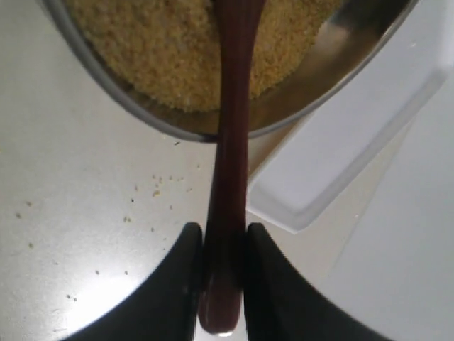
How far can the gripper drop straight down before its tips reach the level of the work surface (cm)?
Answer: ~8.1cm
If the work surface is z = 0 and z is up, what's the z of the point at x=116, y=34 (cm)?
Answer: ~5.1cm
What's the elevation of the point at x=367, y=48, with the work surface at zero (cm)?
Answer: ~6.3cm
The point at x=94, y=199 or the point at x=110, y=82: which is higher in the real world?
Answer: the point at x=110, y=82
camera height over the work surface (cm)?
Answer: ~12.8cm
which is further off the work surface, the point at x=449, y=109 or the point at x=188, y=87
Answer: the point at x=188, y=87
